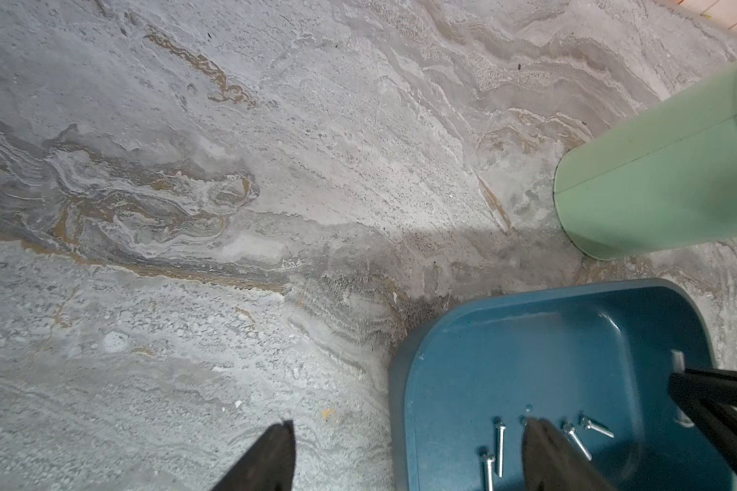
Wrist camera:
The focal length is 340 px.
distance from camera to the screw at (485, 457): 23.1 cm.
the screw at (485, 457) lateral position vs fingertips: Right by 5.3 cm.
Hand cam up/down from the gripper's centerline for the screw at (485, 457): Down.
